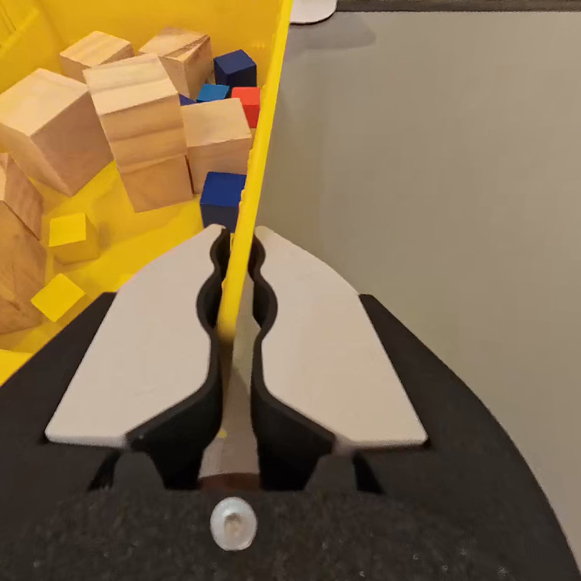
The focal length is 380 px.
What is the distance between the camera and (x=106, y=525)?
49 millimetres

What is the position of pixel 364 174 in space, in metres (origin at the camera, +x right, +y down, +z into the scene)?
(0.048, -0.079, 0.259)

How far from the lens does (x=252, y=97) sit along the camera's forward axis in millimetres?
244

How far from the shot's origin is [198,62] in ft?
0.861

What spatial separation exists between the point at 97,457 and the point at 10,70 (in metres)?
0.305

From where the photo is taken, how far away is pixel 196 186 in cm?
22.6

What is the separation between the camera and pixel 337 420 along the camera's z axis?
0.070 meters

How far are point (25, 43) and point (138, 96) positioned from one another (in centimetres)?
17.2

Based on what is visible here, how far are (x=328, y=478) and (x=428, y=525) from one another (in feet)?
0.045

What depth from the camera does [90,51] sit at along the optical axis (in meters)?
0.245

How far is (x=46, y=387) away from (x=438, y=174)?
259 mm

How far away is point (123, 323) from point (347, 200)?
0.633ft

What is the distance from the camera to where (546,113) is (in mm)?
293

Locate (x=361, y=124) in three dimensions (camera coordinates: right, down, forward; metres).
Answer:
(0.051, -0.124, 0.282)

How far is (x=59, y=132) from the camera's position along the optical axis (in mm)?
202

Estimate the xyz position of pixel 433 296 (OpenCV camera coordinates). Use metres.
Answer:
(0.075, 0.002, 0.219)

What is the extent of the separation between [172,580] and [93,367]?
4.0 centimetres

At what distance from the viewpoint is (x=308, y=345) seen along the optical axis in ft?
0.273
